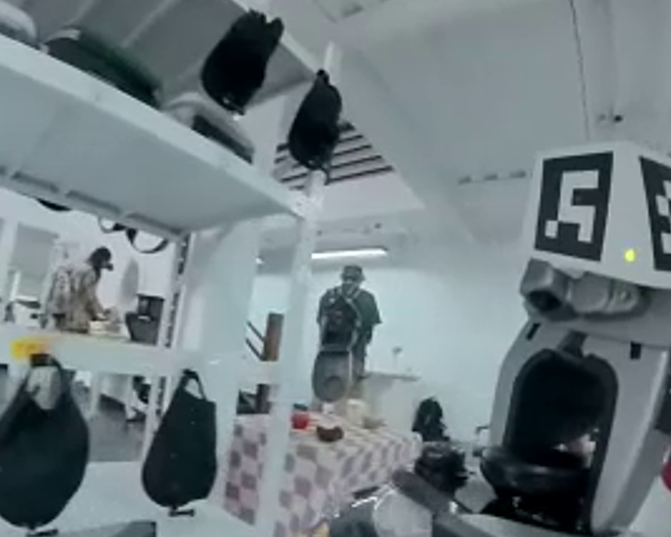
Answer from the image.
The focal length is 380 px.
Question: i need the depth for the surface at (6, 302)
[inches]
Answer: 160.1 in

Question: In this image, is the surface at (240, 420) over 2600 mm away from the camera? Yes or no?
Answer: no

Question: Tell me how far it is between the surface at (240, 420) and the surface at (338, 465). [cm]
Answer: 48.4 cm

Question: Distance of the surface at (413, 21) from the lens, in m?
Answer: 1.832 m

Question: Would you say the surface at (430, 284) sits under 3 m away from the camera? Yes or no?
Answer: no

